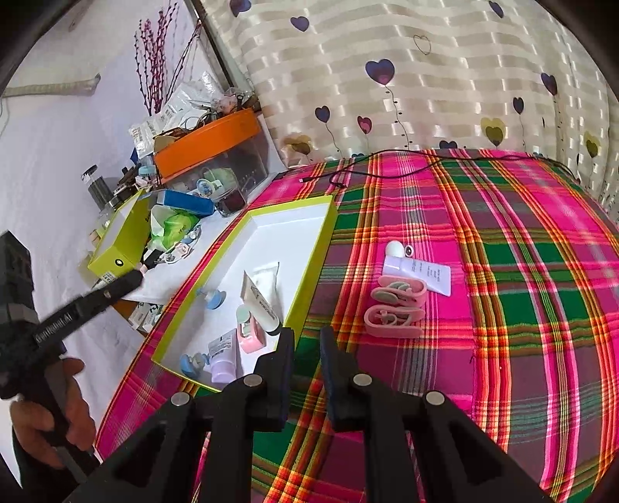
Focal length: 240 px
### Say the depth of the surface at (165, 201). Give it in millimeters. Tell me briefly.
The surface at (165, 201) lies at roughly 453 millimeters from the camera.

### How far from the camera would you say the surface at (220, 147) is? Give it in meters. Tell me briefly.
The distance between the lens and the surface at (220, 147) is 0.458 meters.

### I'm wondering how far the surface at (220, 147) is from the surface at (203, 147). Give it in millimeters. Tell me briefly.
The distance separating the surface at (203, 147) and the surface at (220, 147) is roughly 42 millimeters.

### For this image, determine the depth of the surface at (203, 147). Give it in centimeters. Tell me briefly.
The surface at (203, 147) sits 45.2 centimeters from the camera.

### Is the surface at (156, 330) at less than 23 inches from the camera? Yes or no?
yes

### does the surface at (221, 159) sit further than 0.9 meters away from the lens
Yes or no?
no

